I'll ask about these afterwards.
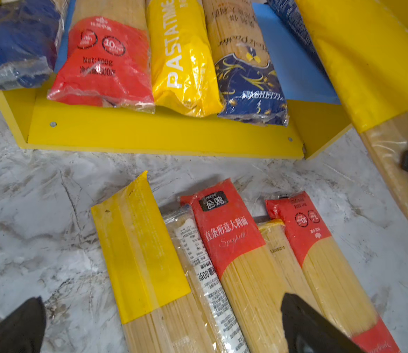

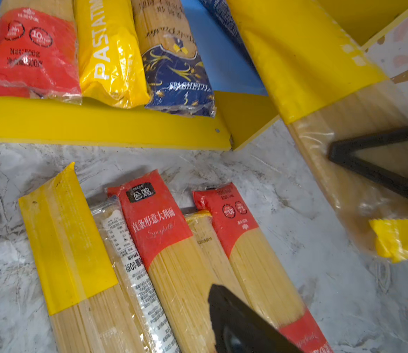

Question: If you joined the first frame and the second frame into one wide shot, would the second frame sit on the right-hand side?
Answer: Yes.

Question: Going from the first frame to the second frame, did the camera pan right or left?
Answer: Right.

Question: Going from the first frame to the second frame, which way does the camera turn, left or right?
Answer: Right.

